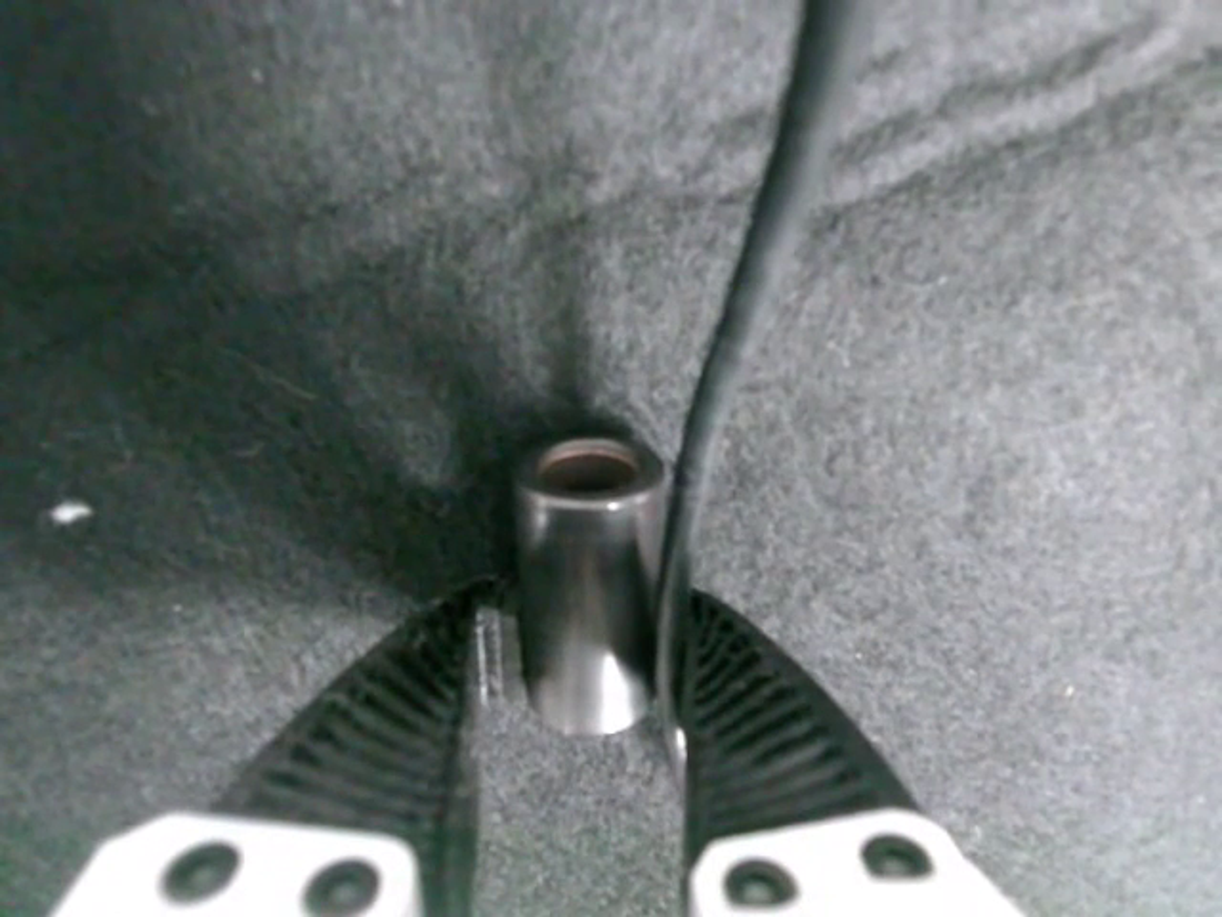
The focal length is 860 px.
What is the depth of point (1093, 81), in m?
0.14
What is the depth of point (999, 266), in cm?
14.7
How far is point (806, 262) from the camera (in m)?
0.15
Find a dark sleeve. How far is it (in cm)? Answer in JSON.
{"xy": [590, 574], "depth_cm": 11.5}
